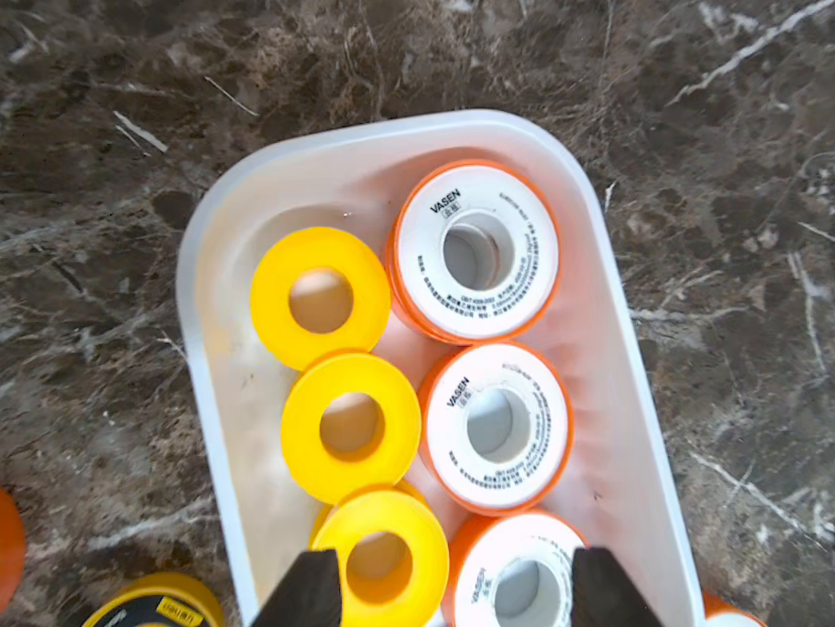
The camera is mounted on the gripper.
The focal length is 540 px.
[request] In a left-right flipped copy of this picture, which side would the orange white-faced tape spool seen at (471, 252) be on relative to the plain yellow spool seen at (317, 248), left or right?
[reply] Left.
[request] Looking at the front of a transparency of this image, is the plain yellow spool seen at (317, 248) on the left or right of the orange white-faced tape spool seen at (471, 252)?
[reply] Left.
